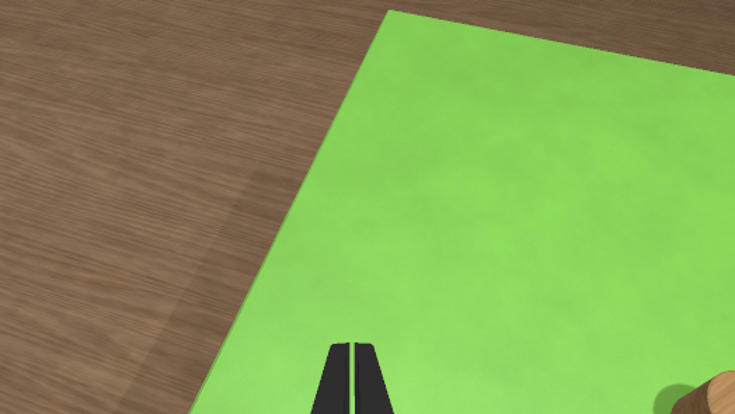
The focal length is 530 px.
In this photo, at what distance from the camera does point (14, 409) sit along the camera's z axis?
2.920 ft

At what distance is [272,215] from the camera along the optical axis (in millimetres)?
1157

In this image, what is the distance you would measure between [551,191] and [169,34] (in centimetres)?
148.4

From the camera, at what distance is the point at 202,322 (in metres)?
0.999

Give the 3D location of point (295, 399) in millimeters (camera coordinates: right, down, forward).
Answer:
(-34, 91, 251)

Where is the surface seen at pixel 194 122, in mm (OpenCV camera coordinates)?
(-437, -212, 1323)

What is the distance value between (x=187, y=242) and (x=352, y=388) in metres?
0.930

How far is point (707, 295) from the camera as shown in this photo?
293mm

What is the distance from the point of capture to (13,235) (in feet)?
3.614

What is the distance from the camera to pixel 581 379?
0.262 metres

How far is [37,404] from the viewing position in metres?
0.896

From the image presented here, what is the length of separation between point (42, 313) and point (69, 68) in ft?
2.494

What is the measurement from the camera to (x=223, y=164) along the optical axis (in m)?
1.241

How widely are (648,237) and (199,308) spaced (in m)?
0.873

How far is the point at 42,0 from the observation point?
1.629 meters

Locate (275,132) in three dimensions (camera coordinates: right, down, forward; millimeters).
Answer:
(-229, -185, 1311)
